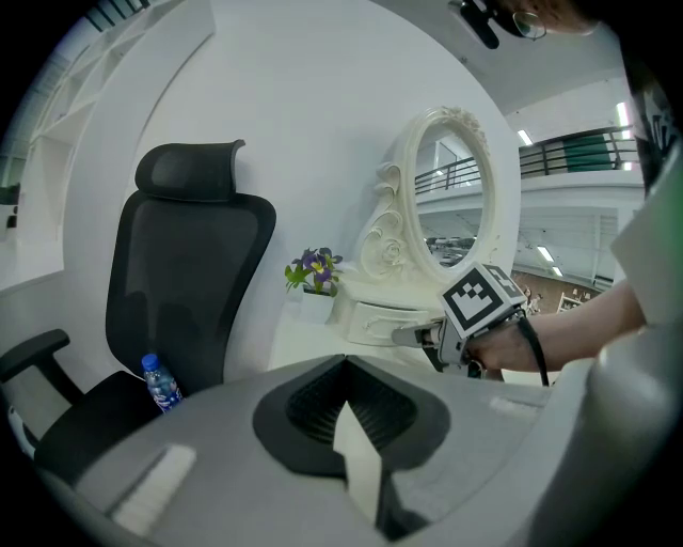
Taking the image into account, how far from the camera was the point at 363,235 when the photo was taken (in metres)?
0.396

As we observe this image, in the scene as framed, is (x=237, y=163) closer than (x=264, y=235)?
No

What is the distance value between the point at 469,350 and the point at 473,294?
7.0 centimetres

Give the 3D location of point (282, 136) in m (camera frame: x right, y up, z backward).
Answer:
(-0.177, 0.403, -0.370)

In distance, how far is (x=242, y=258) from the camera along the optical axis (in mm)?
299

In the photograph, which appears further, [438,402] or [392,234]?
[392,234]

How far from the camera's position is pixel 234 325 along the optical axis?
42.6cm

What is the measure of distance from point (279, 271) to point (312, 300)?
0.189m

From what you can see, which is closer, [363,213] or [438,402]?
[438,402]

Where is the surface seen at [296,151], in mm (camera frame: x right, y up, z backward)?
(-134, 354, -389)

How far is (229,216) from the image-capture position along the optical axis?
0.300 m

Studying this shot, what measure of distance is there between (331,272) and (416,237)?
27.4 cm

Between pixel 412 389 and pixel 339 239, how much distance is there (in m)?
0.436

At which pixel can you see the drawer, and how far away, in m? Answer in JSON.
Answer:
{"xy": [374, 318], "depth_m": 0.310}

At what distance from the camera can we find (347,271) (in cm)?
40.2

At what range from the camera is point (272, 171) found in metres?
0.390

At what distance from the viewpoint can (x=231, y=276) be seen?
28.9 centimetres

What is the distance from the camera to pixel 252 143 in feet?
1.172
